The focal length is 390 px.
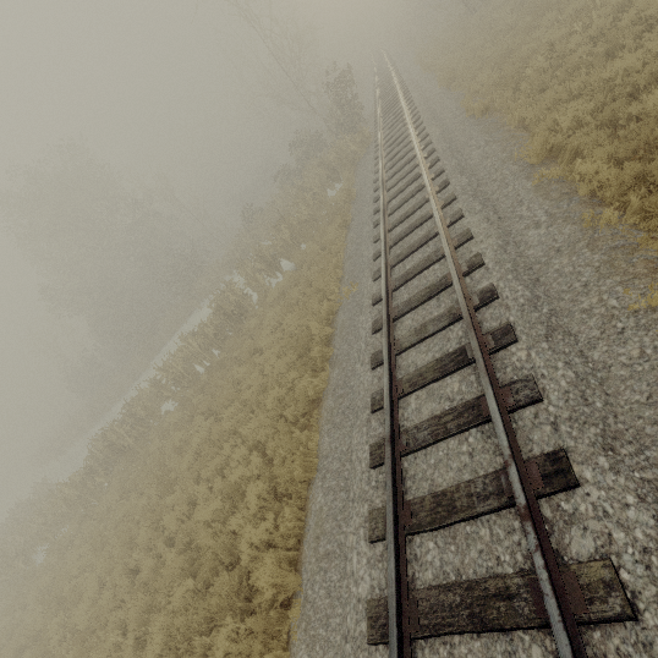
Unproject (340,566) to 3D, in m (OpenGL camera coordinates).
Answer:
(0.14, -3.19, -5.25)

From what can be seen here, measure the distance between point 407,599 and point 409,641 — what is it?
35 centimetres

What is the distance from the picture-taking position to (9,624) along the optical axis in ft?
49.0

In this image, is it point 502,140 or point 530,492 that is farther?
point 502,140

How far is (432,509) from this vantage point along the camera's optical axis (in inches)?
181

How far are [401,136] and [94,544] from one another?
1956 centimetres

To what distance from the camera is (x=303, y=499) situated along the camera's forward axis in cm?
723

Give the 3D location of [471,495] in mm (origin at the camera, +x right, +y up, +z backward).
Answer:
(1546, -1829, -4372)

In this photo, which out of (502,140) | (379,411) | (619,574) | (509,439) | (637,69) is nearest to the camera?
(619,574)

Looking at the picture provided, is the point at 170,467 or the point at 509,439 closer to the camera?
the point at 509,439

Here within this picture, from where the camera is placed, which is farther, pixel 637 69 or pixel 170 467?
pixel 170 467

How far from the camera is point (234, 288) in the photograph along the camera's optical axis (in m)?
19.3

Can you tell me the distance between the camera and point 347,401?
758 cm

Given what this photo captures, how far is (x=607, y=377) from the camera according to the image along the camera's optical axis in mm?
4395

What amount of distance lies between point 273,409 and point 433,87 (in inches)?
703

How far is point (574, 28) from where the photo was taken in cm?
1107

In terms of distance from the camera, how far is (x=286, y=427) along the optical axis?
8819 mm

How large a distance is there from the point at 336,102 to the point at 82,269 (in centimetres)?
2815

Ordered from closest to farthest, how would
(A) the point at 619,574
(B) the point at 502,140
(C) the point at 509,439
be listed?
(A) the point at 619,574, (C) the point at 509,439, (B) the point at 502,140

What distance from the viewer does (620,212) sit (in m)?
6.03
